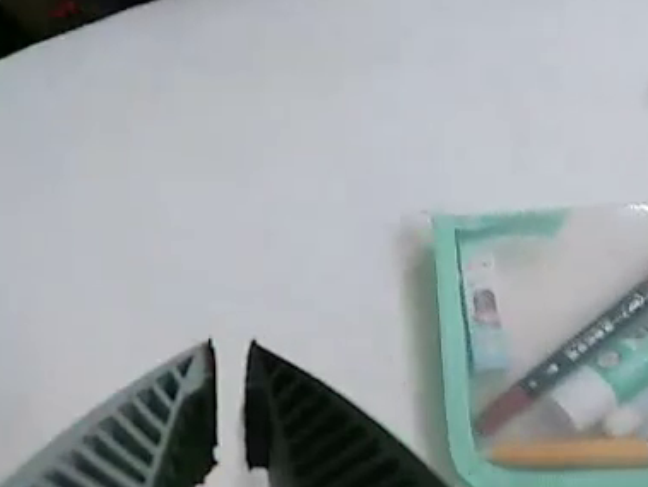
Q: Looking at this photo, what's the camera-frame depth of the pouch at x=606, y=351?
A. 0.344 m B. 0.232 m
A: A.
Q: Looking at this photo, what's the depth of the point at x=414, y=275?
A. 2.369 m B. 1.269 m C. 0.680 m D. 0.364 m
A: D.
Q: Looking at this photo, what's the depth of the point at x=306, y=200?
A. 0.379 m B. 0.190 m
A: A.
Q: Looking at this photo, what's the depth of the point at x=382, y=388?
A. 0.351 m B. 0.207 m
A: A.
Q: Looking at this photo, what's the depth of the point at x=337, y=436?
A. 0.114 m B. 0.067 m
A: A.
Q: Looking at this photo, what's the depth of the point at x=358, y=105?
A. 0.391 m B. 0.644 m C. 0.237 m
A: A.
